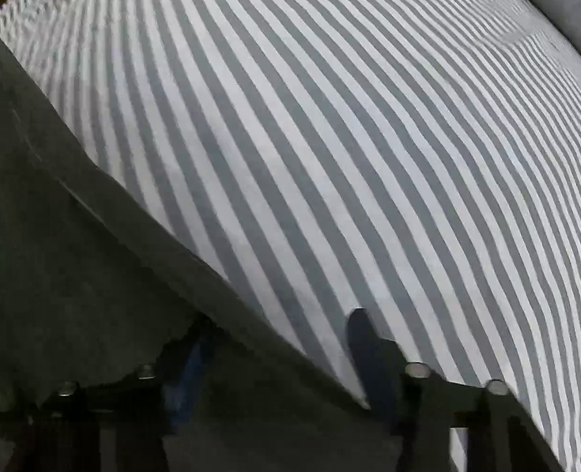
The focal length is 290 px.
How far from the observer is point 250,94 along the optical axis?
0.160 metres

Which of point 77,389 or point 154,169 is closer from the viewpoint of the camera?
point 77,389

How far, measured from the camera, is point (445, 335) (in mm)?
135

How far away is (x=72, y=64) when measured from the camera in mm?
172

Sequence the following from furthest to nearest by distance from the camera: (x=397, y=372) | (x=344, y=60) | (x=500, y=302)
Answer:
(x=344, y=60), (x=500, y=302), (x=397, y=372)

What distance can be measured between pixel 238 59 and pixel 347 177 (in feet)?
0.360

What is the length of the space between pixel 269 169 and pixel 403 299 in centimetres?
9.8

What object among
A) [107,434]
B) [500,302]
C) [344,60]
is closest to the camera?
[107,434]

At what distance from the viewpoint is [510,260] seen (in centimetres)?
14.3

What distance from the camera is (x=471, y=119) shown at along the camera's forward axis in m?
0.161

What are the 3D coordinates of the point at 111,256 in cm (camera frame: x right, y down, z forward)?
(-10.0, 1.1, 13.9)

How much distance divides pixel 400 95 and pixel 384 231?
0.304ft

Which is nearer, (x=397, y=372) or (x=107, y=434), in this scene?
(x=107, y=434)

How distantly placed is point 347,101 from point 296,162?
53mm

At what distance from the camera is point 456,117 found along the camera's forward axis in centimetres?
16.1

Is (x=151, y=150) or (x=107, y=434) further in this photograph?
(x=151, y=150)

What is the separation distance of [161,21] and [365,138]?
19.7cm

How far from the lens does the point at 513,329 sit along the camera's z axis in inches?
5.29

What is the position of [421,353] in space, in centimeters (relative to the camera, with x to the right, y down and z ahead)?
(7.0, 6.2, 13.3)

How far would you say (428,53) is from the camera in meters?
0.172

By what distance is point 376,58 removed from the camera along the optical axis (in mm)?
169

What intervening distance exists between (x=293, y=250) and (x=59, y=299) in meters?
0.146

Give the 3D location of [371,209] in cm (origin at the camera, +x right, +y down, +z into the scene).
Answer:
(4.2, -1.4, 14.7)
